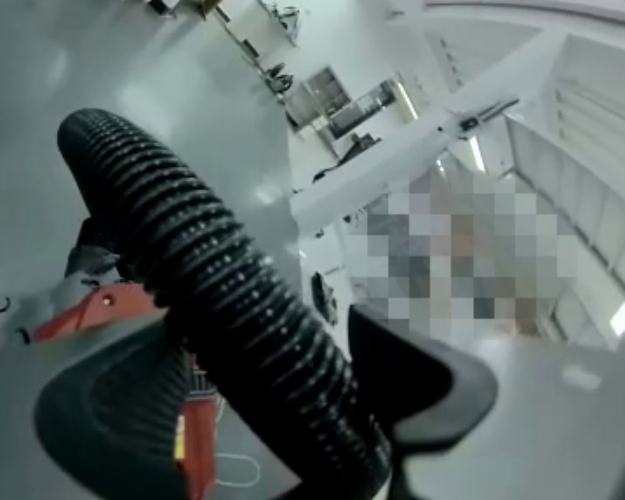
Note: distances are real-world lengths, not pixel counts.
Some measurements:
> Distance, the spot at 293,209 to the spot at 404,162? Answer in a sentence.
The vector from the spot at 293,209 to the spot at 404,162 has a length of 0.83 metres.
> Farther one, the spot at 404,162 or the spot at 476,51? Answer in a sentence.
Ranking the spot at 404,162 and the spot at 476,51 by depth, the farther comes out as the spot at 476,51.
> Checking: how far is the spot at 505,122 from my camera right now? Answer in a sentence.
The camera sees the spot at 505,122 at a depth of 1.39 metres.
> What's the range from the camera to the spot at 94,49? Answer in a sentence.
From the lens, the spot at 94,49 is about 0.70 metres away.
